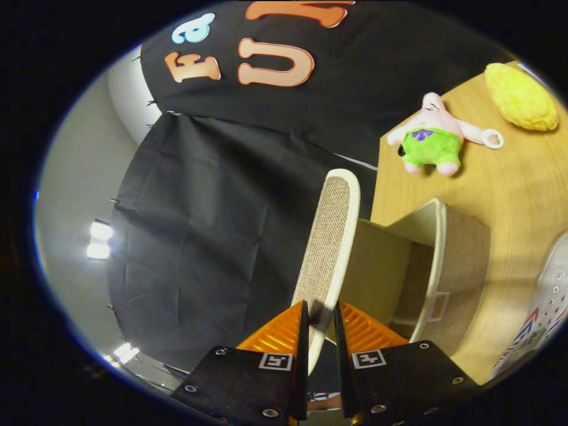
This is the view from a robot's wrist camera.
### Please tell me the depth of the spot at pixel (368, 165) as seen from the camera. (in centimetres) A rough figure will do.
Estimated at 97 centimeters.

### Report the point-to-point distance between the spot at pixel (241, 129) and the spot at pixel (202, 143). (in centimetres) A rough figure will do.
Close to 23 centimeters.

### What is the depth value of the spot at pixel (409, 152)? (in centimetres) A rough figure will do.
I'd estimate 33 centimeters.

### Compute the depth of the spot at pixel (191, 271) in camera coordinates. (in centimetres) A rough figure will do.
The depth is 82 centimeters.

